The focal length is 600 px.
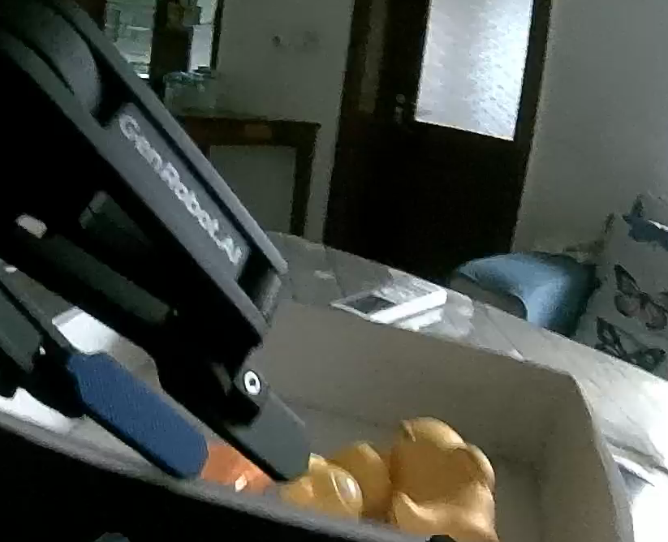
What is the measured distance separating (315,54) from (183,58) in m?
1.065

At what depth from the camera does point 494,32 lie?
2.400m

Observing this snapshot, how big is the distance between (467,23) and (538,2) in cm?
51.2

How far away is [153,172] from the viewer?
8.4cm

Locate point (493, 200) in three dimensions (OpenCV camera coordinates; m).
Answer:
(0.636, -0.296, 2.355)

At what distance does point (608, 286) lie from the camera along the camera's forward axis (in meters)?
1.578

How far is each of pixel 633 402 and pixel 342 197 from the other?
7.283 ft

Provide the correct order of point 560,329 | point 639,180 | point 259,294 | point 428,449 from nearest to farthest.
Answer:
point 259,294 < point 428,449 < point 560,329 < point 639,180

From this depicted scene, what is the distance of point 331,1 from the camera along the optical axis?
2500 mm

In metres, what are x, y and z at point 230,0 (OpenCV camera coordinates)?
(-0.476, -1.391, 2.811)

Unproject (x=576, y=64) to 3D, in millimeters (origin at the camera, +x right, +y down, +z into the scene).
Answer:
(836, -746, 1896)

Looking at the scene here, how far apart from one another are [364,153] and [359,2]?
68.2 centimetres

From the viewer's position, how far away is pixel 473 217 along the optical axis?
240.6 cm

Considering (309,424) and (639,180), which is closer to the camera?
(309,424)

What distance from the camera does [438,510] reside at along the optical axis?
23.0 centimetres

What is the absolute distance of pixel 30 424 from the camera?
0.201 metres

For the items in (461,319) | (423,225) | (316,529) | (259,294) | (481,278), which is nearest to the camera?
(259,294)

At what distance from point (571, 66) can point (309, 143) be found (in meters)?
1.185

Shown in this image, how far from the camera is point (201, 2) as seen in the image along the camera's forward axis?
3.131 m

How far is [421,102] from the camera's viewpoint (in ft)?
8.644

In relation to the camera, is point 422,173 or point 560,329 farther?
point 422,173

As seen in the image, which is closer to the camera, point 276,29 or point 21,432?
point 21,432

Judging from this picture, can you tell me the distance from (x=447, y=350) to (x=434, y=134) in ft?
7.552
